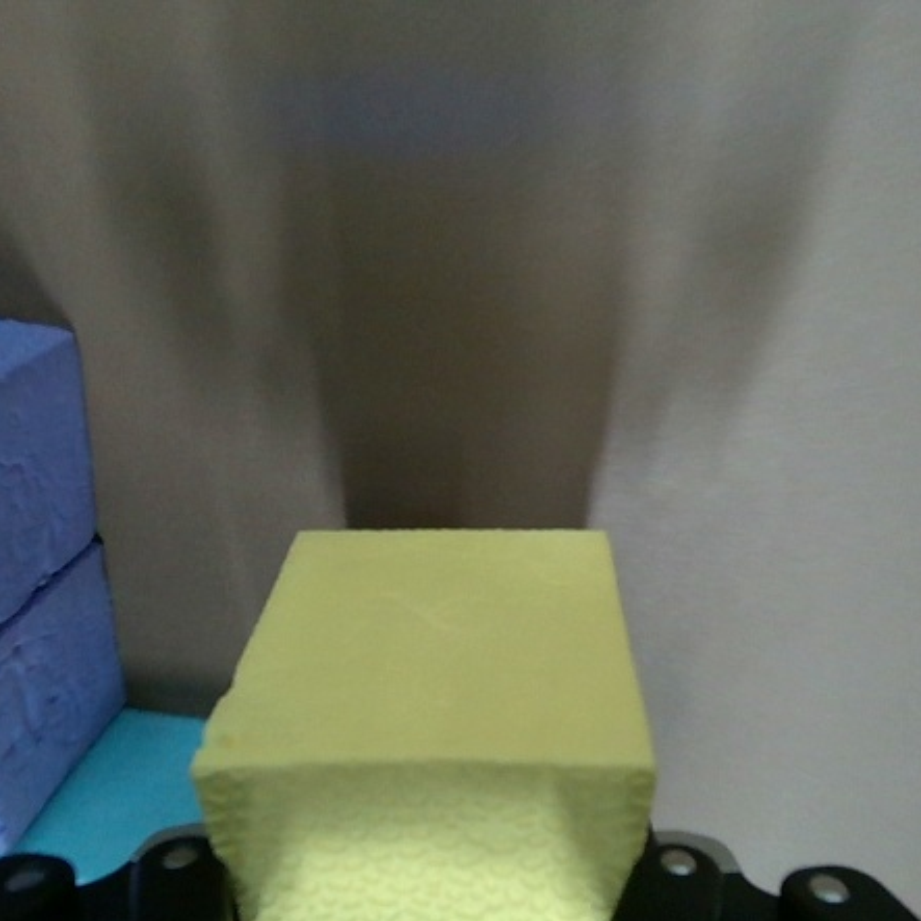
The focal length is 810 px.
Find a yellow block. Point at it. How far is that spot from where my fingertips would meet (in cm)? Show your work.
Where the fingertips would meet: at (450, 812), depth ≈ 16.4 cm
Yellow block: at (423, 764), depth ≈ 10.1 cm
Forward = object depth - fingertip depth = 10.1 - 16.4 = -6.3 cm
Right of the fingertips ≈ 0.0 cm
Down from the fingertips ≈ -3.0 cm
Total distance = √(forward² + right² + down²) = √((-6.3)² + 0.0² + (-3.0)²) = 7.0 cm
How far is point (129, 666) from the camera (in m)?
0.25
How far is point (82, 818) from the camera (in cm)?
21.9
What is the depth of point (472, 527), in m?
0.20
